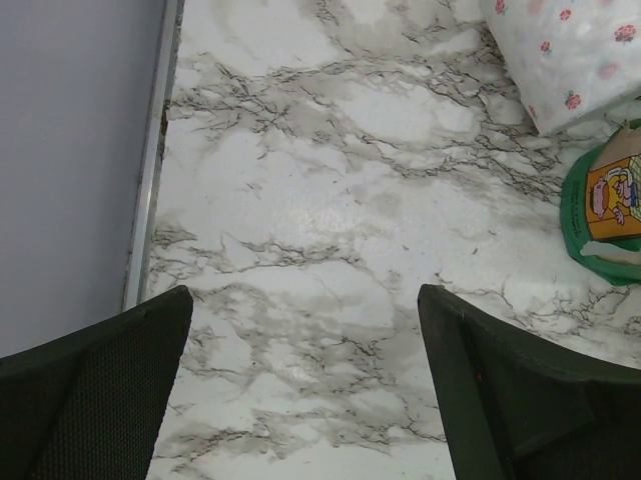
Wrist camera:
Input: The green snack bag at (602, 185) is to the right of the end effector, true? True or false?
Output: True.
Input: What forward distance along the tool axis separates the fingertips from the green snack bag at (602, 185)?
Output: Around 10.8 cm.
